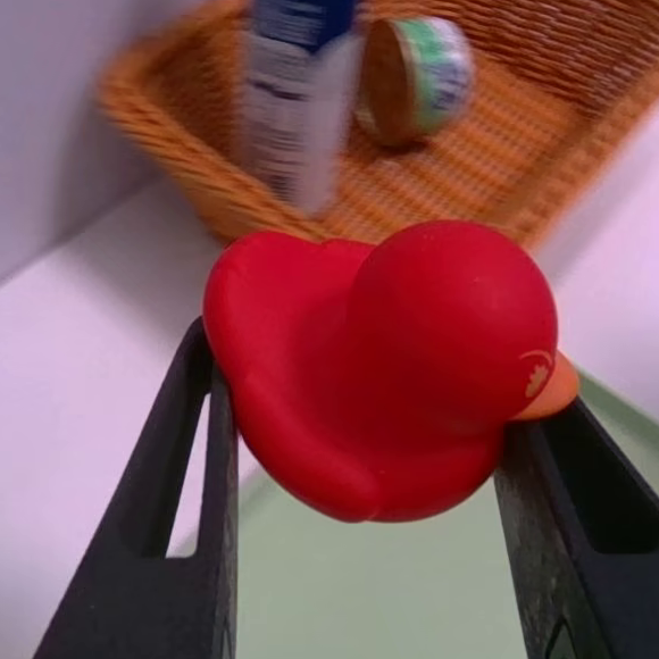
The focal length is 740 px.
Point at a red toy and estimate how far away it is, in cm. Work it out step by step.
Pixel: (381, 341)
Endpoints: (229, 383), (555, 362)
Apparent size = sqrt((555 - 229)^2 + (383 - 362)^2) = 327 px
Actual size ≈ 4.2 cm
Depth = focal length * actual size / apparent size = 740 * 4.2 / 327 = 9.5 cm
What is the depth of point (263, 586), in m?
0.289
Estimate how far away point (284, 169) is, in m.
0.343
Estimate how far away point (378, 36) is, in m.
0.386
